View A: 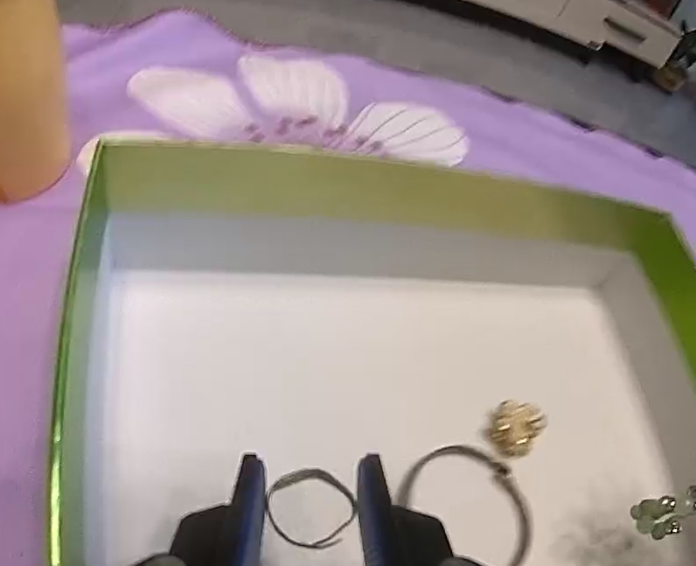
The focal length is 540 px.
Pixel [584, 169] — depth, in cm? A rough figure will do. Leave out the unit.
40
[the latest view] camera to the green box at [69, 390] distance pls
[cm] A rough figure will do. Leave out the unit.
12
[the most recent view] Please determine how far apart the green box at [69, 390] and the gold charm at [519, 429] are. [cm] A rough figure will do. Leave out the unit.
18
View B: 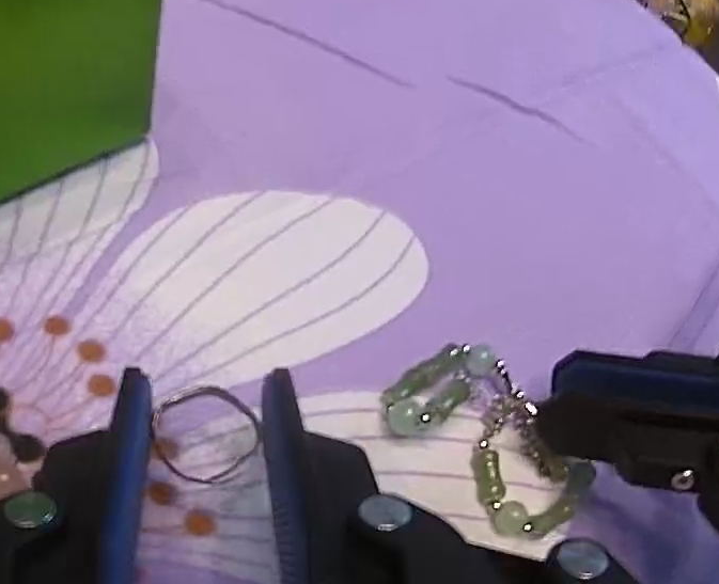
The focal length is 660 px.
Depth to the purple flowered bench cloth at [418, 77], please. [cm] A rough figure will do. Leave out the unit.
23
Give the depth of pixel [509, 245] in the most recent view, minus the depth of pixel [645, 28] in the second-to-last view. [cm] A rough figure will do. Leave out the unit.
-153
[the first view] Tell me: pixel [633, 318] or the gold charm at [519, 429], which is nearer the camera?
gold charm at [519, 429]
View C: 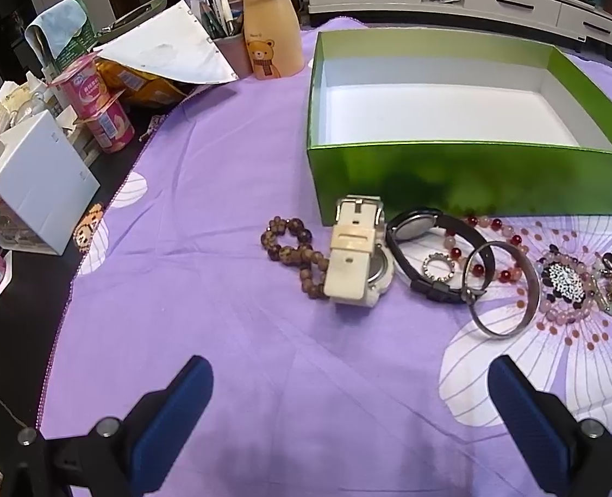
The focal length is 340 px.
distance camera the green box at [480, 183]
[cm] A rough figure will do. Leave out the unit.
19
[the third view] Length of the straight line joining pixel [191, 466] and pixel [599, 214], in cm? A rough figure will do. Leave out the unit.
37
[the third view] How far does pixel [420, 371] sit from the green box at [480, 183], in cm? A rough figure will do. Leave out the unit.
13
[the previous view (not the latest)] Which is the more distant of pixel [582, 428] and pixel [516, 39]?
pixel [516, 39]
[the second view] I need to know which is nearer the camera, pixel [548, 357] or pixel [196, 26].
pixel [548, 357]
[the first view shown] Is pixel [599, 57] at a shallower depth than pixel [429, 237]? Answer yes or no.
No.
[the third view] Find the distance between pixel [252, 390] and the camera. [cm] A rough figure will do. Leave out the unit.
19
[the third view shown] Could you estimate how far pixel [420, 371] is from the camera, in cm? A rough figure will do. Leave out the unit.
17
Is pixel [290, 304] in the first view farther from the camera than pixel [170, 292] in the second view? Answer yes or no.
Yes.
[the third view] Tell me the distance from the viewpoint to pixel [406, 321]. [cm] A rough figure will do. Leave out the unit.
19
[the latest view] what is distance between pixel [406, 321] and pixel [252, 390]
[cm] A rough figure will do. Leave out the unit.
10
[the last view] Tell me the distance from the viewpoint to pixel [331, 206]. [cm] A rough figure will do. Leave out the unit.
22
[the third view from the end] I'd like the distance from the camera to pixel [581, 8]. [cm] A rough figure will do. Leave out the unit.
167
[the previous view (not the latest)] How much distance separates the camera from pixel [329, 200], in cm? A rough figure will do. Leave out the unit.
19
